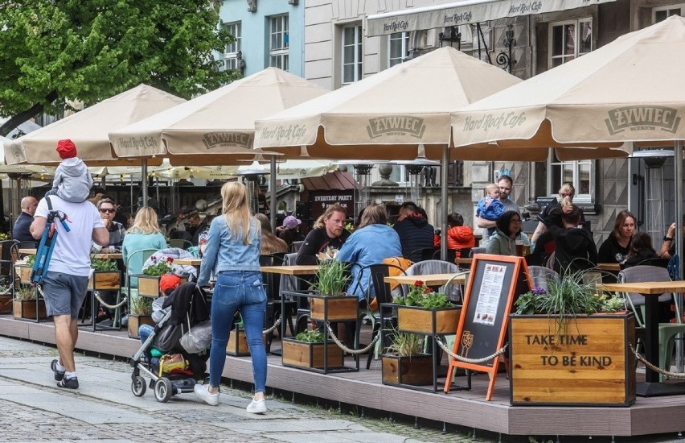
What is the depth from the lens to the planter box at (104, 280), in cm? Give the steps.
Edge pixels: (88, 281), (120, 281)
Actual span across the view ≈ 36.6 cm
Span in pixels = 120 − 88 = 32 px
Focal length ≈ 1390 px
Depth = focal length × actual span / span in pixels = 1390 × 36.6 / 32 = 1589.8 cm
